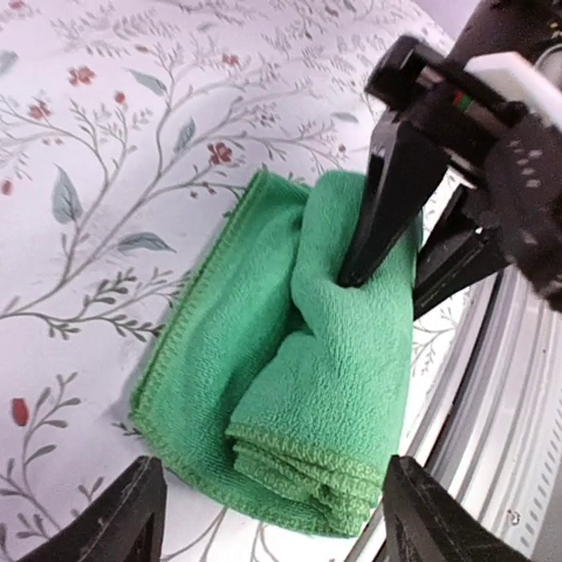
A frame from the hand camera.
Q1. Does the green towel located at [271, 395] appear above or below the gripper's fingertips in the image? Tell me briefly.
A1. In the image, the green towel located at [271, 395] is above the gripper's fingertips.

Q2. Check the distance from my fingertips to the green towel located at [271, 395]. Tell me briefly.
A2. 43 millimetres, roughly.

